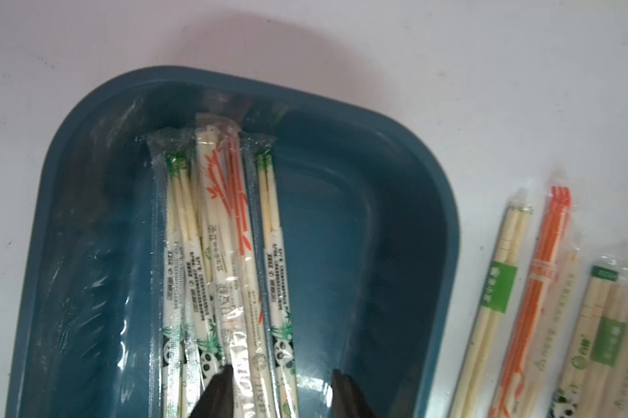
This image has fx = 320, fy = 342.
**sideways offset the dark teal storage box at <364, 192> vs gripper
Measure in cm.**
right: 5cm

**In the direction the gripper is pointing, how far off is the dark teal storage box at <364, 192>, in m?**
0.11m

